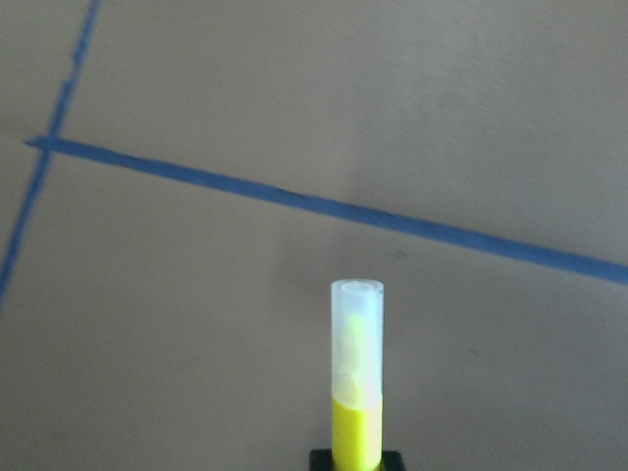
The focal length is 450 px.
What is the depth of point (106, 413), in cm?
27.2
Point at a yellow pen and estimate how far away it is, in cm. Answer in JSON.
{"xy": [355, 393], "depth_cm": 13.1}
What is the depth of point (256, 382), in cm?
26.4
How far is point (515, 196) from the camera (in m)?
0.263
